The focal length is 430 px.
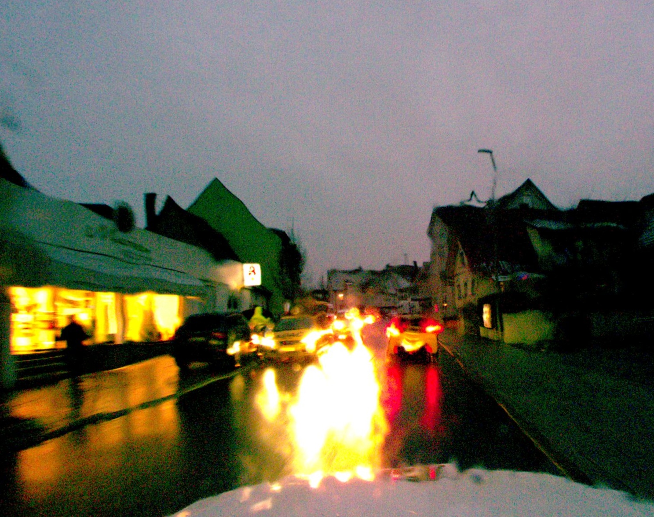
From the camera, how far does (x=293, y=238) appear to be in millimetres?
26093

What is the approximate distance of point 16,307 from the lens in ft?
40.2

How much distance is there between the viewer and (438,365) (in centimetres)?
1243

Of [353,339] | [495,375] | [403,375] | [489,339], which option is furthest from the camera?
[353,339]

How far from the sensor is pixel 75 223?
14544 millimetres

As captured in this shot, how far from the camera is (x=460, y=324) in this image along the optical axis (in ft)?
90.5

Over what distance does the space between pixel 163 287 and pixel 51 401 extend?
791 centimetres

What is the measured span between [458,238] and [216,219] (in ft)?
69.7

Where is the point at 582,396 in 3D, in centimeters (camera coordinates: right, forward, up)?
(408, 603, -214)

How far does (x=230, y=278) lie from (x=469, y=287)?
16.7 meters

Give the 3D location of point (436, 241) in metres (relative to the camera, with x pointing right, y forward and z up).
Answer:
(12.59, 47.64, 1.94)

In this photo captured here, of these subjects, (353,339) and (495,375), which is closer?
(495,375)

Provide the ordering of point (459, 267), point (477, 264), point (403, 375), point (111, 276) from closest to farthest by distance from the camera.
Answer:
point (403, 375) → point (111, 276) → point (477, 264) → point (459, 267)

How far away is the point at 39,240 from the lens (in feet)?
43.1

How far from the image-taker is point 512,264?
93.1 ft

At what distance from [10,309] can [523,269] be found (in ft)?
86.9

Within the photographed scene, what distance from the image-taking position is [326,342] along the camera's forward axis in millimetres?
16432

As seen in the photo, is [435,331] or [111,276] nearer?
[435,331]

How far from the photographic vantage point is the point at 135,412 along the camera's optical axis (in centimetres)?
798

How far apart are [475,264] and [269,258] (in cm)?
1937

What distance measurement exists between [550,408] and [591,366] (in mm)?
3854

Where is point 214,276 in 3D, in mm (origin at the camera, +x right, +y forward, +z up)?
(-5663, 23924, -1043)

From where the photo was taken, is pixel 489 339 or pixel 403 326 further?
pixel 489 339
